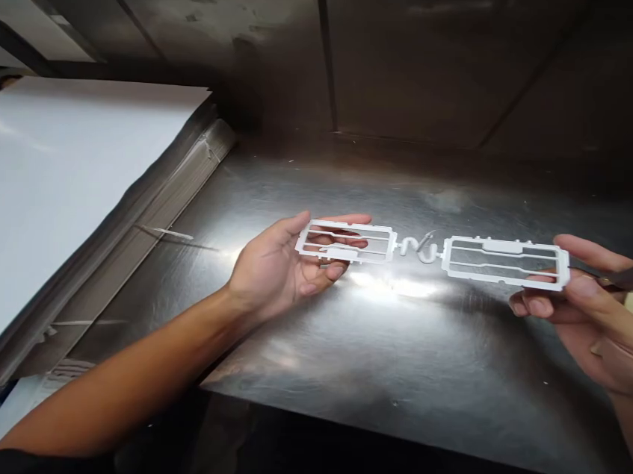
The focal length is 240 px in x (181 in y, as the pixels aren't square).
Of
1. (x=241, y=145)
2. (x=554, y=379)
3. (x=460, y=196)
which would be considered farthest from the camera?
(x=241, y=145)

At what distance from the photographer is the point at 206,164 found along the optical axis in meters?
0.404

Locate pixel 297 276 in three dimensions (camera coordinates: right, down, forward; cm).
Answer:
(-1.8, 5.2, 24.1)

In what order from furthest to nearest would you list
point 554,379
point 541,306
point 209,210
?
point 209,210 → point 554,379 → point 541,306

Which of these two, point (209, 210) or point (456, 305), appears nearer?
point (456, 305)

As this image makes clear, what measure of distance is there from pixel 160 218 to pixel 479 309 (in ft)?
1.485

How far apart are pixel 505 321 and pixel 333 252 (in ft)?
0.808

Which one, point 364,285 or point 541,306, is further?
point 364,285

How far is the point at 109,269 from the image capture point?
324mm

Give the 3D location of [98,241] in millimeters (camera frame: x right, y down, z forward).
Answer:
(-236, 6, 293)

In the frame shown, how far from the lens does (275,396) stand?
0.259 m

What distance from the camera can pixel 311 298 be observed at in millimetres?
305

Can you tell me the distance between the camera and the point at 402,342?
0.865ft

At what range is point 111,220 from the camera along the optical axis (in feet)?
0.970

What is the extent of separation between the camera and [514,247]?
17.3cm

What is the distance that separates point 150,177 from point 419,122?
43.7 cm

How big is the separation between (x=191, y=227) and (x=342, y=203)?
0.232 metres

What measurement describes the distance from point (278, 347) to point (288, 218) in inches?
7.94

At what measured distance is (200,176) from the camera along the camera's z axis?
40.3cm

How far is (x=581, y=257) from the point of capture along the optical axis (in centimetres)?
15.8

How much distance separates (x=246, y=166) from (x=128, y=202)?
0.645 ft

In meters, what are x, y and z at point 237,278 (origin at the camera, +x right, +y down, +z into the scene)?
(-0.061, 0.044, 0.197)

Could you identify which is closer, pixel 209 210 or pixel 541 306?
pixel 541 306
